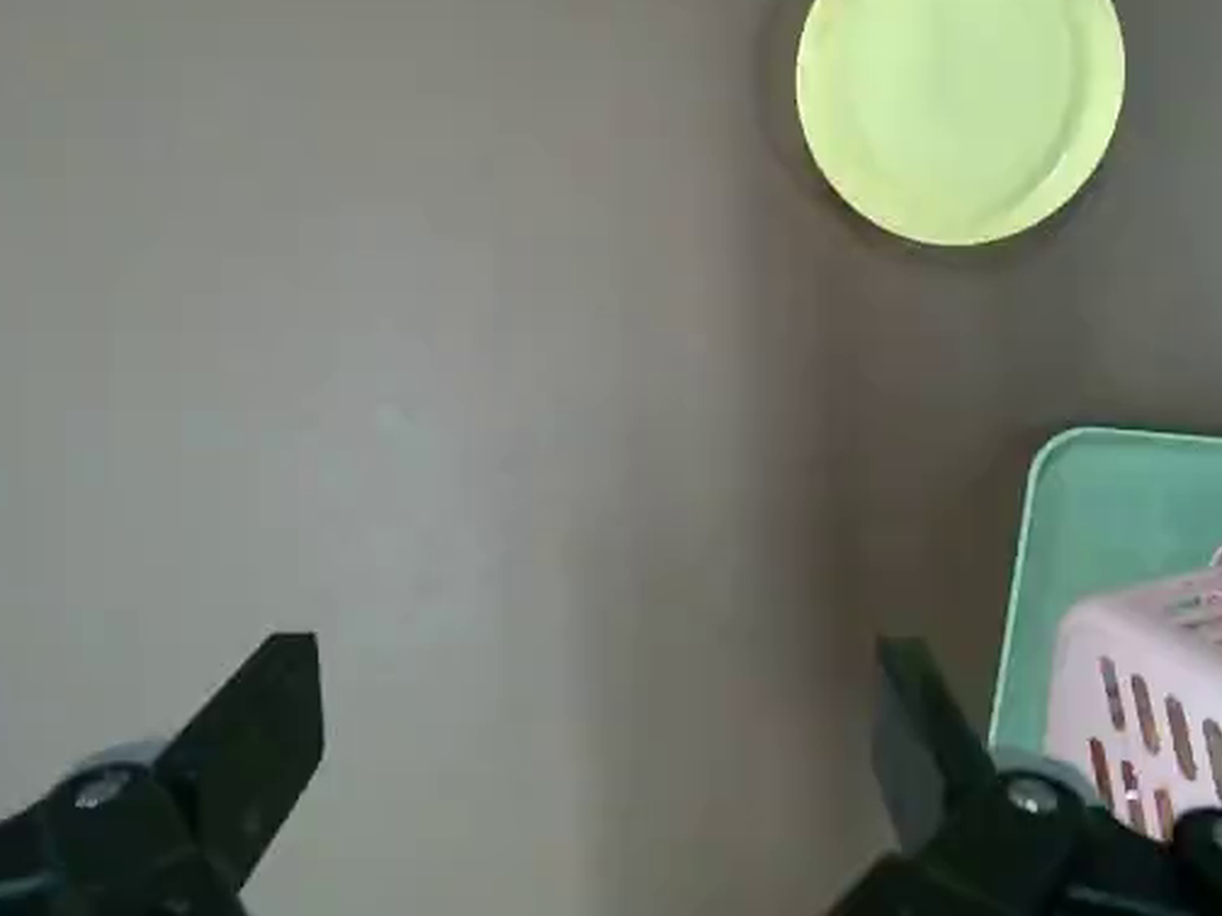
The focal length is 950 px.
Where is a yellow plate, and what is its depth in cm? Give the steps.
Position in the image: (958, 71)
Endpoints: (798, 75), (1123, 75)
Size in the image = 1123 − 798 = 325 px
Actual size ≈ 18.5 cm
Depth = focal length × actual size ÷ size in the image = 950 × 18.5 ÷ 325 = 54.1 cm
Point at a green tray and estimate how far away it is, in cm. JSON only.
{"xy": [1126, 504], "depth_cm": 57.2}
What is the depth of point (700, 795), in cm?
59.6
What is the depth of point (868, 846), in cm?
60.2
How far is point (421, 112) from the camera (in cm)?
54.0
